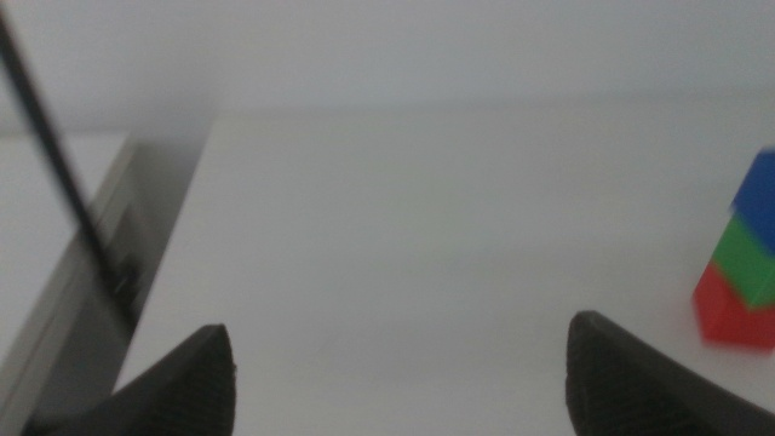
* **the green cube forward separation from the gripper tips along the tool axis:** 25 cm
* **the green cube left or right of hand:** right
